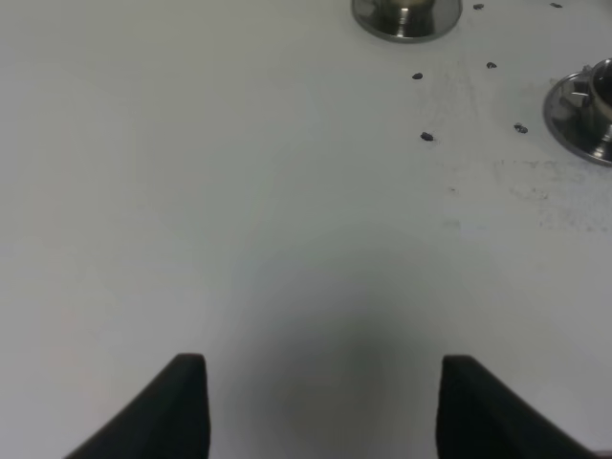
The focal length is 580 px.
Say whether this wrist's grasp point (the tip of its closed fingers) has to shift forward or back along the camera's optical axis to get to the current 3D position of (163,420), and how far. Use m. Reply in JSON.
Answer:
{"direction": "back", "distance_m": 0.030}

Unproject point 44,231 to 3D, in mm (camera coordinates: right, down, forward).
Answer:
(-166, -1, 364)

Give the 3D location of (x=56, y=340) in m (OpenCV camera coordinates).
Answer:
(-0.142, 0.060, 0.328)

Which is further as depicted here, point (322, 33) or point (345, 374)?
point (322, 33)

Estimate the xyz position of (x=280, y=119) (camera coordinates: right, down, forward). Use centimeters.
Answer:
(-2.2, -8.3, 42.1)

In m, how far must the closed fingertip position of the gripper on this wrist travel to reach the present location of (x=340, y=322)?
0.219

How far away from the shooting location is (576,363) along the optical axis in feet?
1.095

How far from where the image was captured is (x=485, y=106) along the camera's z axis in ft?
1.433

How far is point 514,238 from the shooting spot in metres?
0.376

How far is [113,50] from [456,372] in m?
0.416

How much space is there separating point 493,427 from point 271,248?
0.907 feet

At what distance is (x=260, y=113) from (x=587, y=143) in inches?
9.14

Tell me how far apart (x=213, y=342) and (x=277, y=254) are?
68 mm

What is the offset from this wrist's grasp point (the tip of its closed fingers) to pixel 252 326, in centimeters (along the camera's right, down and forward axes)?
(-3.7, 2.4, 21.3)

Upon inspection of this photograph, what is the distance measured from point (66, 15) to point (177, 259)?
0.812ft

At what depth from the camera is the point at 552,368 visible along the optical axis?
1.088ft

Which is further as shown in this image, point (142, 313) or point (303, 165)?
point (303, 165)

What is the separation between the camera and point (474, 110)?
0.435 metres

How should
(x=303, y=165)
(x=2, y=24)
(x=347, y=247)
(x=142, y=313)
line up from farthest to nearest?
(x=2, y=24) → (x=303, y=165) → (x=347, y=247) → (x=142, y=313)

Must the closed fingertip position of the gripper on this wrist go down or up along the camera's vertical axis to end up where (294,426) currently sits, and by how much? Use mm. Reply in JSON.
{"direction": "down", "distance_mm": 73}

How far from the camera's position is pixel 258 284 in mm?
351

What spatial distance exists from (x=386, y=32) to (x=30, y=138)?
0.278 meters

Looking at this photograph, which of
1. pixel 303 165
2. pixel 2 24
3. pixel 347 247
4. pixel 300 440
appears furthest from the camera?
pixel 2 24

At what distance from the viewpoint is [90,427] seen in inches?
11.98

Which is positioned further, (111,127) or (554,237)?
(111,127)

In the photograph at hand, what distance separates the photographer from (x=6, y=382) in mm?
315

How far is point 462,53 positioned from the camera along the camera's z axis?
0.466 meters
